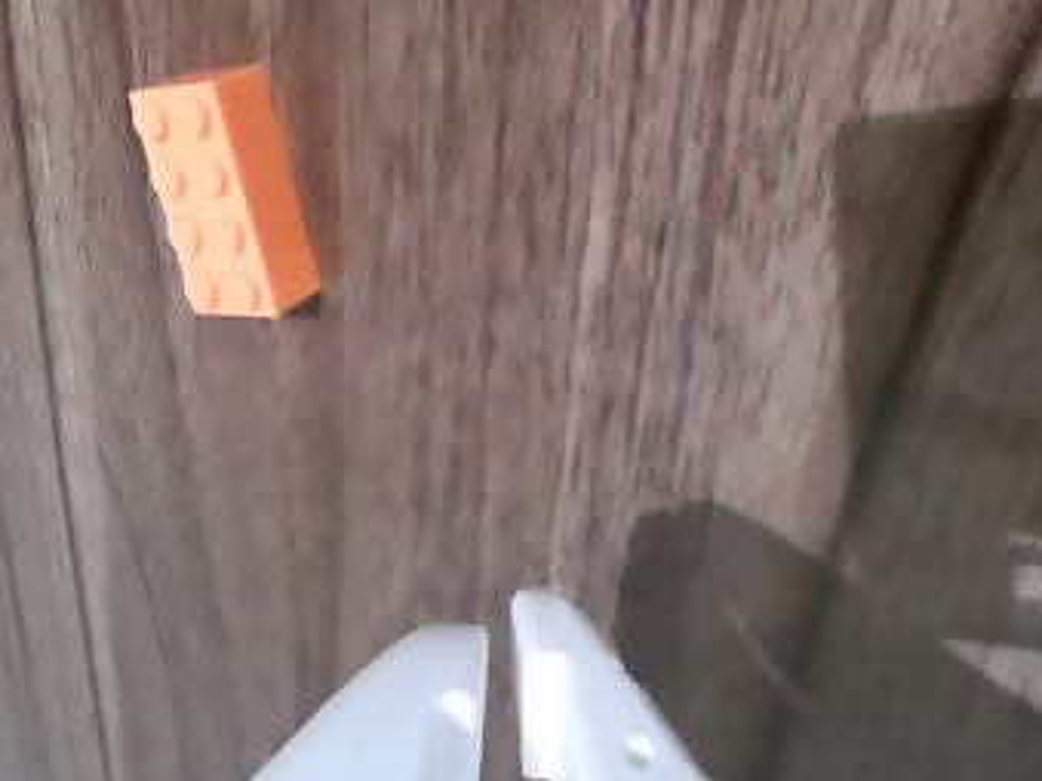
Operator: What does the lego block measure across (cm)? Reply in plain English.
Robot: The width across the lego block works out to 1.9 cm.
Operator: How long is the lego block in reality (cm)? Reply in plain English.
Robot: The real-world length of the lego block comes to approximately 3.4 cm.
